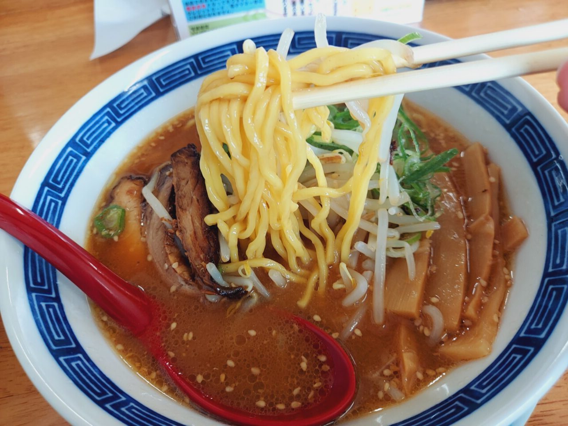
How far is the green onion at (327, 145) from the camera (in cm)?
18.6
